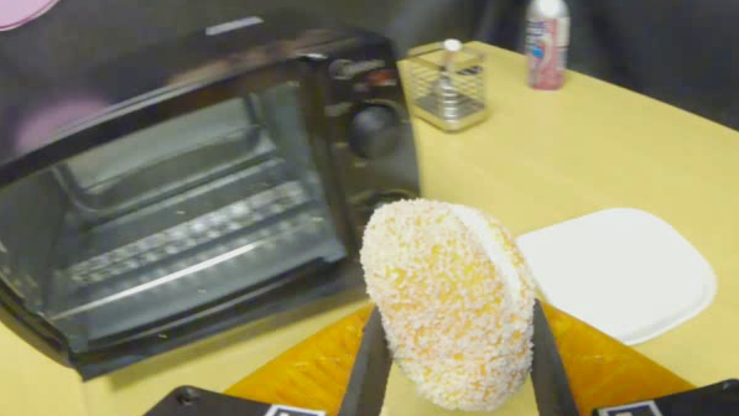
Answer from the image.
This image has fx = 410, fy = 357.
Which is the more distant of the orange mat at [306, 372] and the wooden table at [603, 149]? Answer in a sentence.
Comparing the wooden table at [603, 149] and the orange mat at [306, 372], the more distant object is the wooden table.
Let me know the depth of the white plate at [620, 273]. In mm, please. Answer in a sentence.
Measured from the camera, the white plate at [620, 273] is 264 millimeters away.
Please determine whether the bottle at [546, 35] is closer to the camera than the toaster oven at [182, 186].
No
I want to know how far the surface at [301, 333] is from the camera. In mm, please. Answer in a sentence.
Measured from the camera, the surface at [301, 333] is 284 millimeters away.
Which object has the greater depth, the surface at [213, 385] or the surface at [674, 19]? Answer in a sentence.
In terms of distance to the camera, between the surface at [213, 385] and the surface at [674, 19] the larger belongs to the surface at [674, 19].
Which lies at a shorter distance from the camera: the surface at [201, 53] or the surface at [707, 79]? Answer in a sentence.
Comparing how far the surface at [201, 53] and the surface at [707, 79] are from the camera, the nearer is the surface at [201, 53].
Does the surface at [661, 24] or the surface at [540, 27] sit farther from the camera? Answer in a sentence.
Depth comparison of the surface at [661, 24] and the surface at [540, 27]: the farther is the surface at [661, 24].
